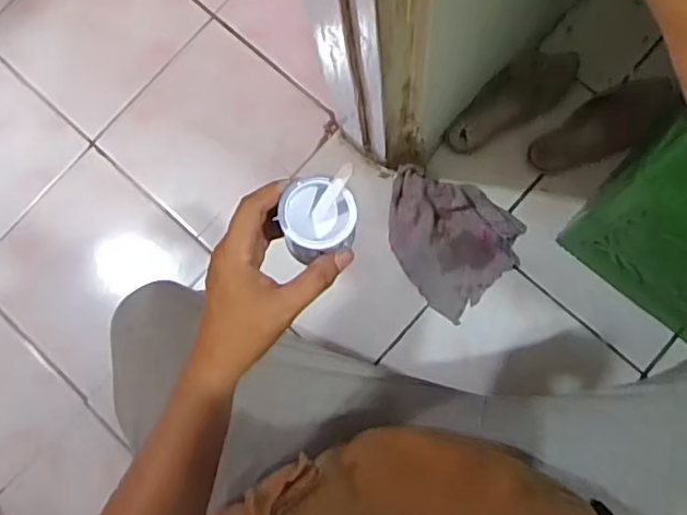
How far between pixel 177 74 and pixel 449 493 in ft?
2.833

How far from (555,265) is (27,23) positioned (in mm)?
999

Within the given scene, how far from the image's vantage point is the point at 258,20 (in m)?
1.039

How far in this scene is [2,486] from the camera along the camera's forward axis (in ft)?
3.228

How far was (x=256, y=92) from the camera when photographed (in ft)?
3.414

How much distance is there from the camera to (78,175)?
105.0 cm

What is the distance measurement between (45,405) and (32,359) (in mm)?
81

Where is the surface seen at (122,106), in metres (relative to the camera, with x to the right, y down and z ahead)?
(-0.380, -0.260, 1.060)

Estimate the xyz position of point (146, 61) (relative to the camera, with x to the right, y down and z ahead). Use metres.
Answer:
(-0.340, -0.339, 1.066)

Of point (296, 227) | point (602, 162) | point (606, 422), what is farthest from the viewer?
point (602, 162)

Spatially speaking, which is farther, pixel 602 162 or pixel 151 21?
pixel 151 21

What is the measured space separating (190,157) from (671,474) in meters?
0.824

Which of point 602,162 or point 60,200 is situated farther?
point 60,200

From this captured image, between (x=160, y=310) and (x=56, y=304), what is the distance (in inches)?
15.37

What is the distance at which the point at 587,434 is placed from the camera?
612 millimetres

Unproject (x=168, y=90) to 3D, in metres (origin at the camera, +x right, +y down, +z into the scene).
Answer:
(-0.301, -0.289, 1.061)

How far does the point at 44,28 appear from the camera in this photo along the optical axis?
109.1cm

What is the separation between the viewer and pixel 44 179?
1.052 meters

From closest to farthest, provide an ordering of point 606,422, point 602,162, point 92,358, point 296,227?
point 296,227, point 606,422, point 602,162, point 92,358

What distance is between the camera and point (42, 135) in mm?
1053

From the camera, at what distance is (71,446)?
38.71 inches

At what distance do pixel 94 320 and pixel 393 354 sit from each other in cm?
49.1

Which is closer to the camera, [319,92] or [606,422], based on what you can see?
[606,422]
